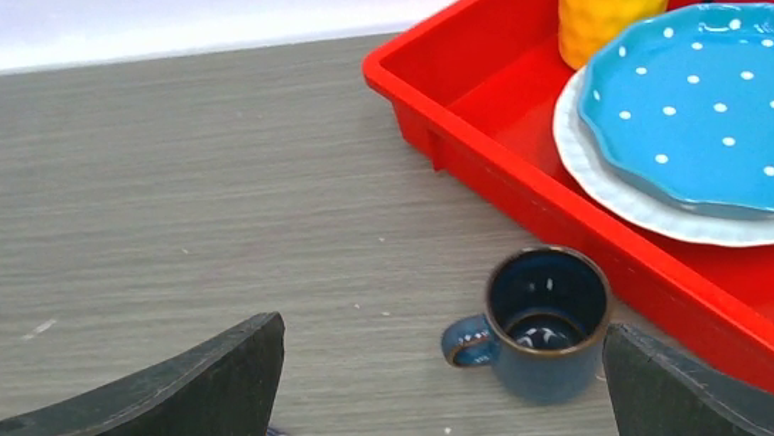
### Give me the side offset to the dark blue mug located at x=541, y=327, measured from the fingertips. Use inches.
2.3 right

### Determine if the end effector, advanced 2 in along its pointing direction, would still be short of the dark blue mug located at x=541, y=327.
yep

